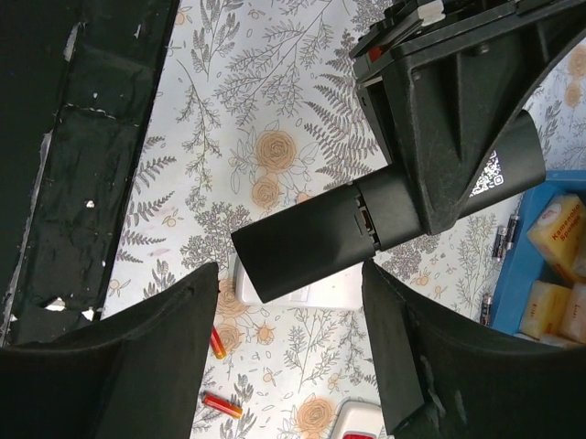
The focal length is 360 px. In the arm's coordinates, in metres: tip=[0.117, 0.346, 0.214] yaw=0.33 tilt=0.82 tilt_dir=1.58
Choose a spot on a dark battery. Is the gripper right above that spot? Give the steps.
Dark battery: pixel (499, 249)
Where the gripper would land: (273, 258)
Error right in the image ~ 0.330 m
Error up in the image ~ -0.043 m (measured in the arm's xy plane; from this camera angle, the point appears above the landing spot)
Image right, in the arm's axes = (cos(yaw), sin(yaw)) = (cos(0.33), sin(0.33)) = (0.946, 0.324)
Image up, in the arm's axes = (-sin(yaw), cos(yaw)) = (-0.324, 0.946)
Move = error right * image right + error up * image up = 0.330 * (0.946, 0.324) + (-0.043) * (-0.324, 0.946) = (0.326, 0.066) m
Target = tip + move = (0.117, 0.346) + (0.326, 0.066) = (0.443, 0.412) m
Length of the move = sqrt(0.326**2 + 0.066**2) = 0.333 m
Lined up (within 0.02 m)? 0.333 >= 0.02, so no
